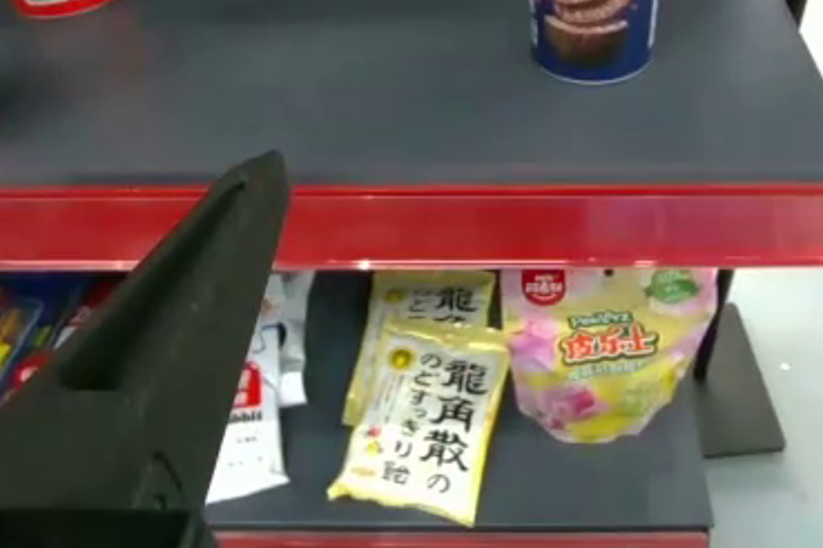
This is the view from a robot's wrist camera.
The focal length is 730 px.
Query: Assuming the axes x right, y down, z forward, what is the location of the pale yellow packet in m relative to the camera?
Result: (-0.086, 0.227, 0.681)
